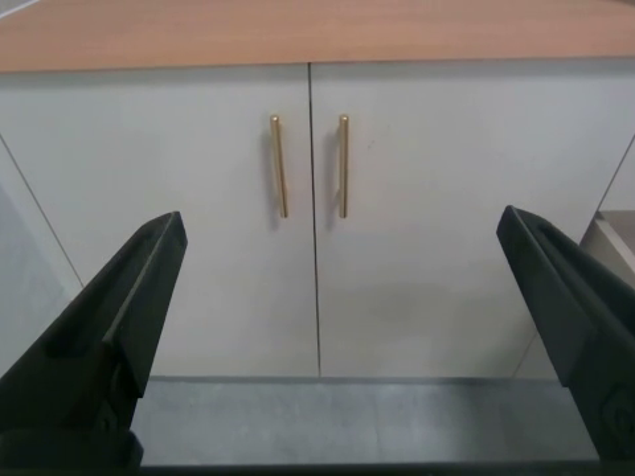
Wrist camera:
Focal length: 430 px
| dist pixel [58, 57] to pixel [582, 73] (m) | 0.56 |
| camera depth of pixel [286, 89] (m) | 0.47 |
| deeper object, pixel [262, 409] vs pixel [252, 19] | pixel [262, 409] |
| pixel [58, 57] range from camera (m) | 0.44 |
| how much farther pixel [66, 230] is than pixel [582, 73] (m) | 0.15 |
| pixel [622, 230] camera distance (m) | 0.61 |
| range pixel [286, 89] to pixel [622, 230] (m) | 0.52 |
